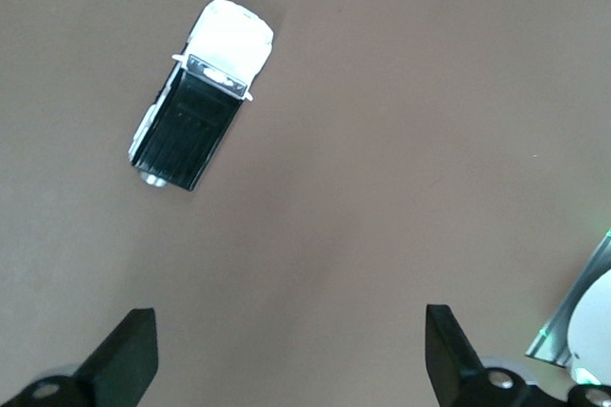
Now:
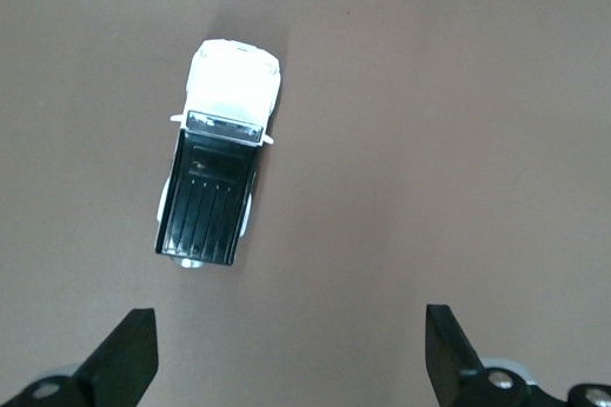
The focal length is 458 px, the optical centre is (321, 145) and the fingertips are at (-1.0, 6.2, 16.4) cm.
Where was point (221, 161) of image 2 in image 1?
[207, 104]
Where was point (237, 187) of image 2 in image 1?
[214, 128]
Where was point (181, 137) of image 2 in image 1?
[179, 74]
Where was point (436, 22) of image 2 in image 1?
[406, 39]
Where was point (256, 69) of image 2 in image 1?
[254, 36]
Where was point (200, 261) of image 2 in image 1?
[165, 181]
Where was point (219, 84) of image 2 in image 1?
[221, 39]
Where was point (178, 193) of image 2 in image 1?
[164, 120]
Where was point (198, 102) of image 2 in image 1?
[199, 50]
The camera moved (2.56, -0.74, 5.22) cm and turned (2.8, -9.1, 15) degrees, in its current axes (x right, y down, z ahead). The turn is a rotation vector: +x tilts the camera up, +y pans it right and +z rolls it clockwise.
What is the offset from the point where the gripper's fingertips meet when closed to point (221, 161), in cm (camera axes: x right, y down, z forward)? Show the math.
Match in image 1: (207, 104)
Lens distortion: small
Corrected for the turn = (207, 104) rotated by (-2.8, 9.1, -15) degrees = (278, 148)
Disparity in x = 278 − 221 = 57 px
Pixels from centre = 278 − 321 = -43 px
Depth = (focal length × move right − pixels from centre × move ahead) / disparity = (458 × 2.56 − (-43) × 5.22) / 57 = (1172.48 − (-224.46)) / 57 = 1396.94 / 57 = 24.5 cm
Right of the camera = (x − centre x) × depth / focal length = (221 − 321) × 24.5 / 458 = -5.3 cm
Down from the camera = (y − centre y) × depth / focal length = (161 − 145) × 24.5 / 458 = 0.9 cm
From the fingertips = (right, down, depth) − fingertips = (-5.3, 0.9, 24.5) − (-1.0, 6.2, 16.4) = (-4.3, -5.3, 8.1) cm
If I closed now, would that point be between the fingertips? no
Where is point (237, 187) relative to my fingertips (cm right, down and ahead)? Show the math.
Match in image 1: (214, 128)
Lens distortion: small
Corrected for the turn = (214, 128) rotated by (-2.8, 9.1, -15) degrees = (290, 169)
Disparity in x = 290 − 237 = 53 px
Pixels from centre = 290 − 321 = -31 px
Depth = (focal length × move right − pixels from centre × move ahead) / disparity = (458 × 2.56 − (-31) × 5.22) / 53 = (1172.48 − (-161.82)) / 53 = 1334.3 / 53 = 25.2 cm
Right of the camera = (x − centre x) × depth / focal length = (237 − 321) × 25.2 / 458 = -4.6 cm
Down from the camera = (y − centre y) × depth / focal length = (187 − 145) × 25.2 / 458 = 2.3 cm
From the fingertips = (right, down, depth) − fingertips = (-4.6, 2.3, 25.2) − (-1.0, 6.2, 16.4) = (-3.6, -3.9, 8.8) cm
If I closed now, would that point be between the fingertips? no
